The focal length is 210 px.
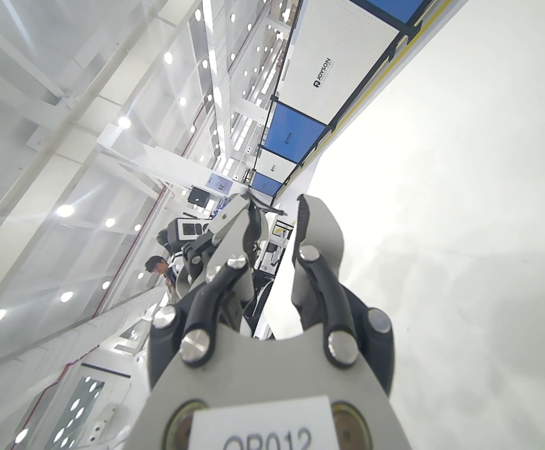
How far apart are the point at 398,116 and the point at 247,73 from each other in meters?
7.857

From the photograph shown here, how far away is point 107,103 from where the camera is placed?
4290mm

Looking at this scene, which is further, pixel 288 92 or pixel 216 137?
pixel 216 137

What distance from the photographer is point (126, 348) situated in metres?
6.117

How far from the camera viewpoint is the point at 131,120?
503.3cm

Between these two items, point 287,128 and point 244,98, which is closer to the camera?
point 287,128

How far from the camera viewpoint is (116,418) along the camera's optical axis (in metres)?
4.868

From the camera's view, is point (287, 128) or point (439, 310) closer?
point (439, 310)

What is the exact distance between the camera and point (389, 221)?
245mm

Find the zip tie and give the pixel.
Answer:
(269,208)

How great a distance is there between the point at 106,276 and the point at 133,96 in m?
5.615

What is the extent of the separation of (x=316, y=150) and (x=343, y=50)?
1532 millimetres

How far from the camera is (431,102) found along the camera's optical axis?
0.254m

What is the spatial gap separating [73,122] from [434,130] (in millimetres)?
6398

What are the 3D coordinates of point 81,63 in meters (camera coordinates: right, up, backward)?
(-3.975, 3.104, -3.837)

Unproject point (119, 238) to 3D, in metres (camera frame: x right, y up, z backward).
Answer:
(-5.157, -0.773, -6.243)

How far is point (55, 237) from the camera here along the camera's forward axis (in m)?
4.429

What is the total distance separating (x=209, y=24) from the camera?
5468 millimetres
